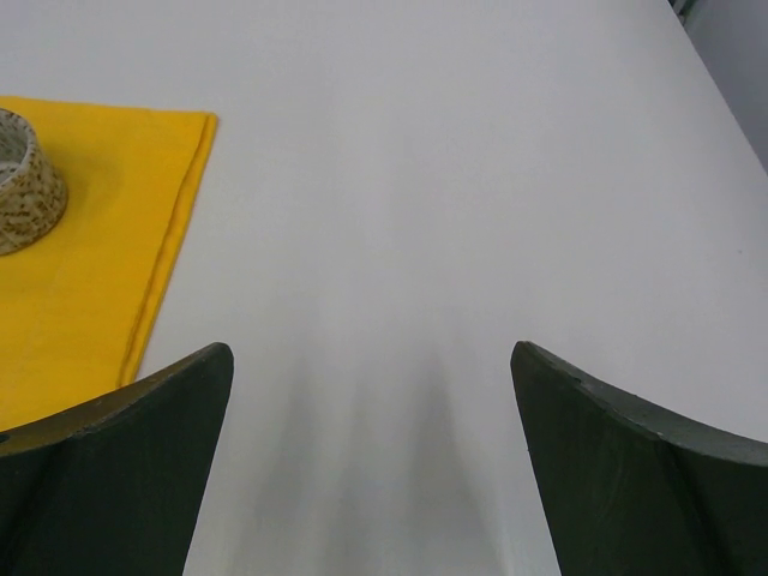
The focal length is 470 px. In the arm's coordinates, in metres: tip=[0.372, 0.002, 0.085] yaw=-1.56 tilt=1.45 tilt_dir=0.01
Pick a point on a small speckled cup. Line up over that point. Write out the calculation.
Small speckled cup: pixel (33, 191)
Spot straight below the gripper: (367, 424)
Offset right in the image ~ -0.166 m
Offset up in the image ~ 0.101 m
Image right, in the arm's axes = (cos(yaw), sin(yaw)) = (cos(-1.56), sin(-1.56)) = (0.011, -1.000)
Image up, in the arm's axes = (-sin(yaw), cos(yaw)) = (1.000, 0.011)
Move = offset right * image right + offset up * image up = -0.166 * (0.011, -1.000) + 0.101 * (1.000, 0.011) = (0.099, 0.167) m
Target = tip + move = (0.372, 0.002) + (0.099, 0.167) = (0.471, 0.169) m
Length of the move = sqrt(0.099**2 + 0.167**2) = 0.194 m
Lined up before moving (within 0.02 m)? 0.194 >= 0.02, so no
